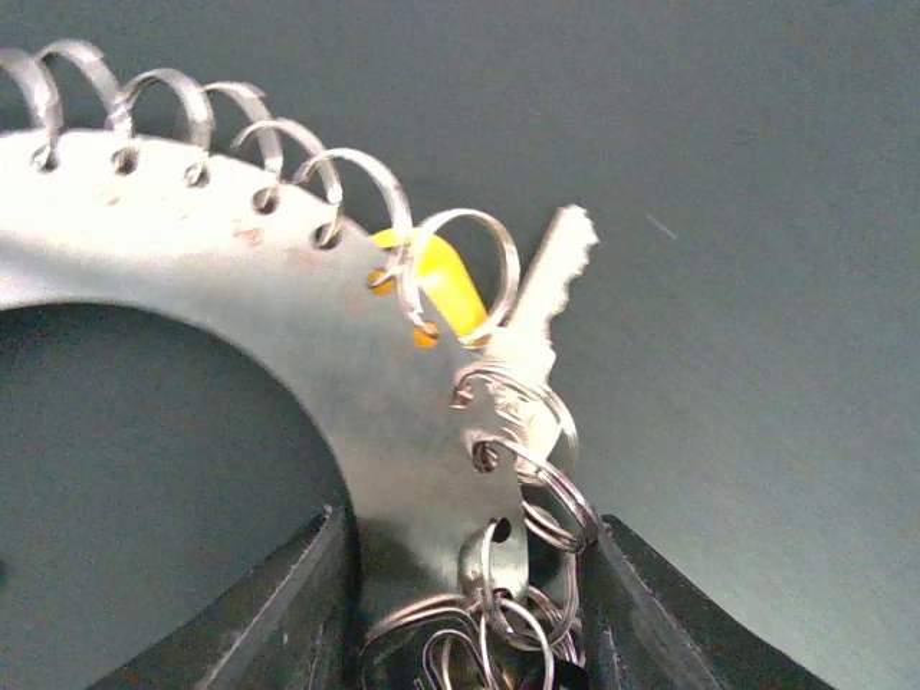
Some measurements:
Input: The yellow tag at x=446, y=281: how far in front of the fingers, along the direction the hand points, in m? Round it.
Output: 0.02 m
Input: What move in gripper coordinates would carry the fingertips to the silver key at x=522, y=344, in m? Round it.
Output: right 0.01 m; up 0.03 m; forward 0.02 m
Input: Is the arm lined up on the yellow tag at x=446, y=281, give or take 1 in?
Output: no
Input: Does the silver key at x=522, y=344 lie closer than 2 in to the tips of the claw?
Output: yes
